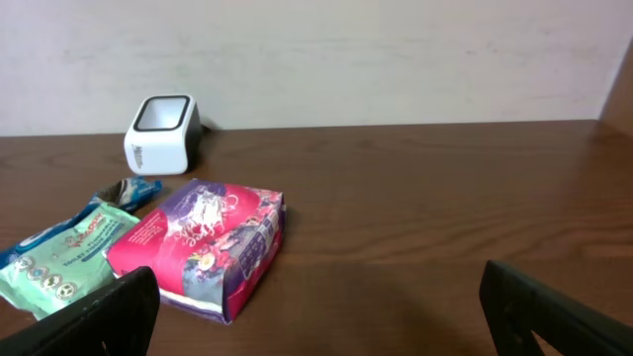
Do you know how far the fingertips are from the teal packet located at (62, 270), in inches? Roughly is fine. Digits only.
11
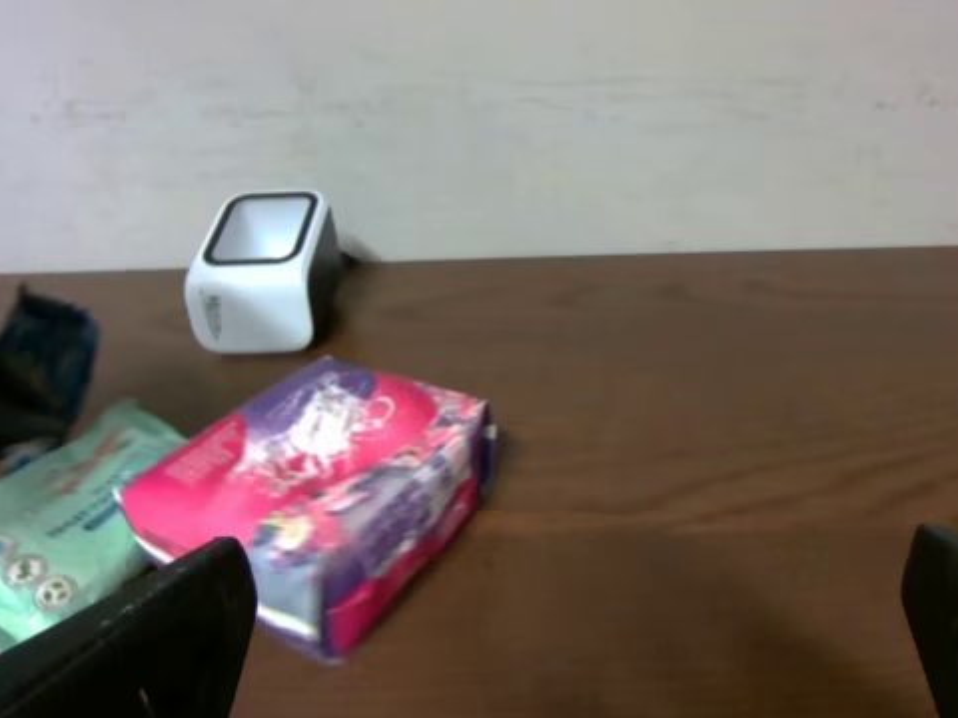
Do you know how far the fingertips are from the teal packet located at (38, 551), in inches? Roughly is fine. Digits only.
11
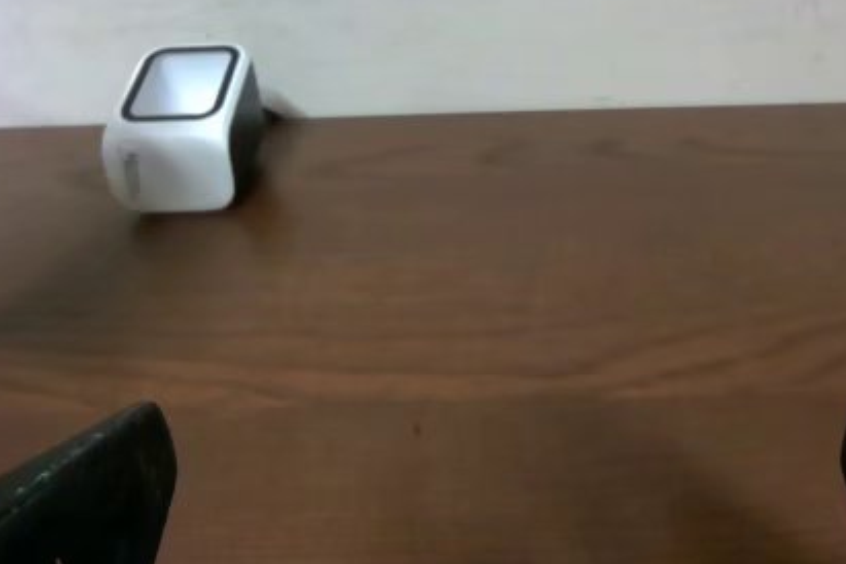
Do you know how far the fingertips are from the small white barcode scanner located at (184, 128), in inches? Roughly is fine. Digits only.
16
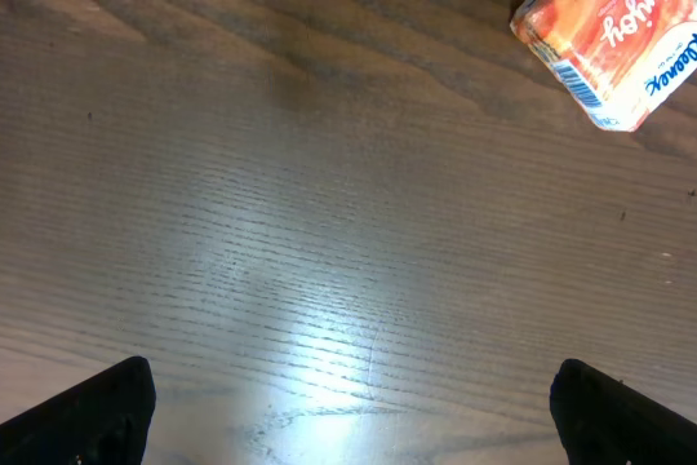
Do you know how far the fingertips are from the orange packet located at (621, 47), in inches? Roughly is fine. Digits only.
7
